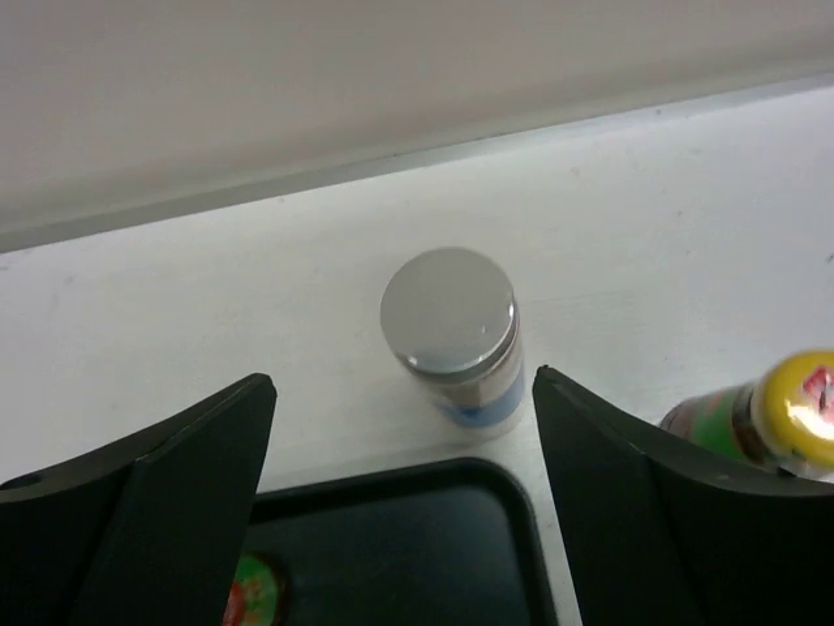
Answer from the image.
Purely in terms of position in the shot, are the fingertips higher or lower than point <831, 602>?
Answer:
Higher.
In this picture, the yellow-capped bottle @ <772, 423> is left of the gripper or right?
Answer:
Right.
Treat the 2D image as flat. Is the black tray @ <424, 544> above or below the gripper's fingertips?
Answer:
Below.
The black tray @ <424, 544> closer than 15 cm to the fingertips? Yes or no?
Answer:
No.
